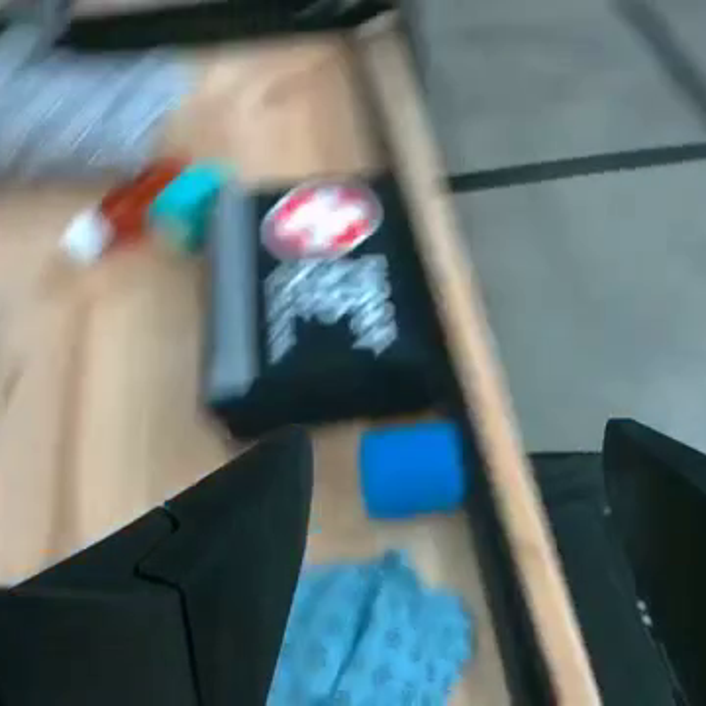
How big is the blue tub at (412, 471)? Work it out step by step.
Physical size ≈ 5.4 cm
Edge pixels: (362, 474), (464, 465)
Size in pixels = √((464 - 362)² + (474 - 465)²) = 102 px
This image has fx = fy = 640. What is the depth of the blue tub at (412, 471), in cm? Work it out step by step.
Depth = focal length × physical size / size in pixels = 640 × 5.4 / 102 = 33.9 cm
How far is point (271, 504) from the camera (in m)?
0.083
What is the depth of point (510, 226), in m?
1.681
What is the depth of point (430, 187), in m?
0.512
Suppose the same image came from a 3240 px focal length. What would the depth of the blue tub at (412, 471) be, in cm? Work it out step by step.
Depth = focal length × physical size / size in pixels = 3240 × 5.4 / 102 = 171.5 cm
